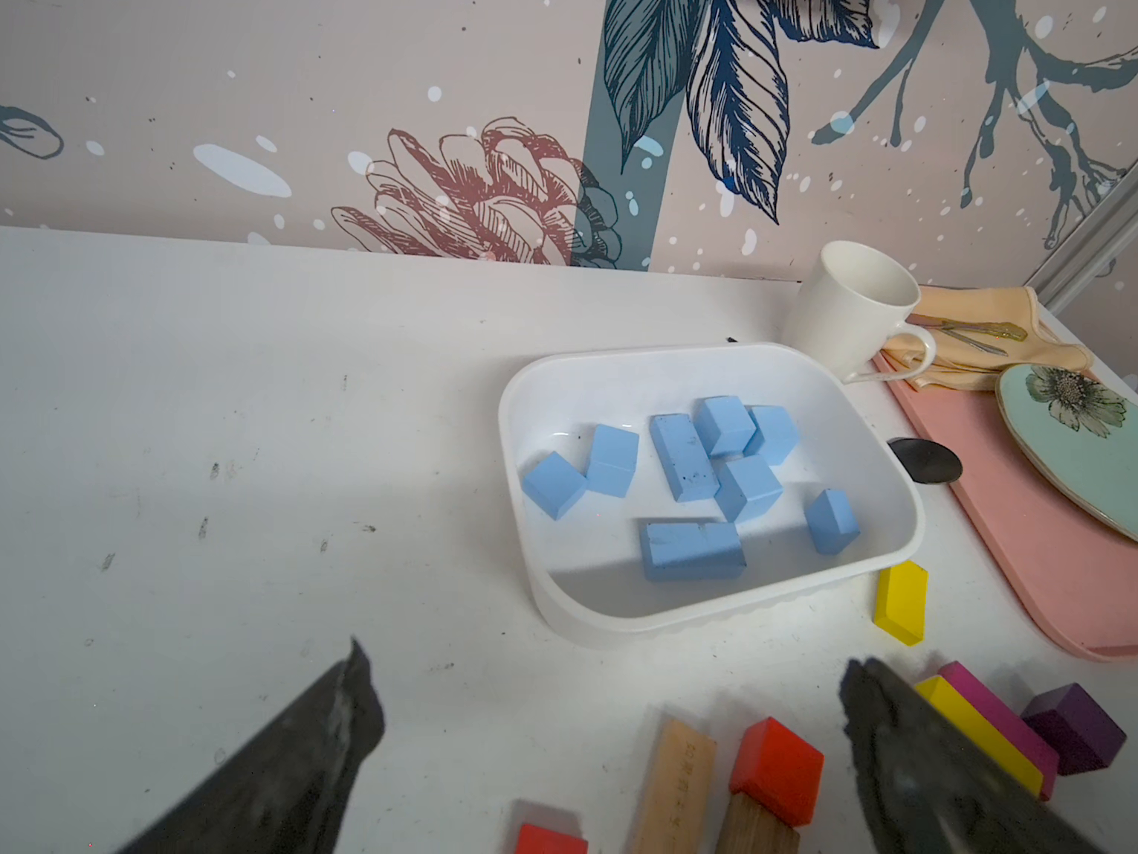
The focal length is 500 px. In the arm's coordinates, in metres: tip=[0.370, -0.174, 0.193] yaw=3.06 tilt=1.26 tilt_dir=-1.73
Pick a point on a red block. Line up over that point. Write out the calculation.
Red block: at (777, 771)
Where the gripper would land: (515, 820)
Error right in the picture ≈ 0.114 m
Error up in the picture ≈ 0.015 m
Picture right, in the arm's axes = (cos(yaw), sin(yaw)) = (cos(3.06), sin(3.06)) = (-0.997, 0.082)
Picture up, in the arm's axes = (-sin(yaw), cos(yaw)) = (-0.082, -0.997)
Move = error right × picture right + error up × picture up = 0.114 × (-0.997, 0.082) + 0.015 × (-0.082, -0.997) = (-0.115, -0.006) m
New position = tip + move = (0.370, -0.174) + (-0.115, -0.006) = (0.255, -0.180) m
Length of the move = √((-0.115)² + (-0.006)²) = 0.115 m
Lined up already (within 0.02 m)? 0.115 ≥ 0.02, so no
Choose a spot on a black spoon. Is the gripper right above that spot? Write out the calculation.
Black spoon: at (930, 465)
Where the gripper would land: (515, 820)
Error right in the picture ≈ 0.296 m
Error up in the picture ≈ 0.209 m
Picture right, in the arm's axes = (cos(yaw), sin(yaw)) = (cos(3.06), sin(3.06)) = (-0.997, 0.082)
Picture up, in the arm's axes = (-sin(yaw), cos(yaw)) = (-0.082, -0.997)
Move = error right × picture right + error up × picture up = 0.296 × (-0.997, 0.082) + 0.209 × (-0.082, -0.997) = (-0.312, -0.184) m
New position = tip + move = (0.370, -0.174) + (-0.312, -0.184) = (0.058, -0.358) m
Length of the move = √((-0.312)² + (-0.184)²) = 0.362 m
Lined up (within 0.02 m)? 0.362 ≥ 0.02, so no
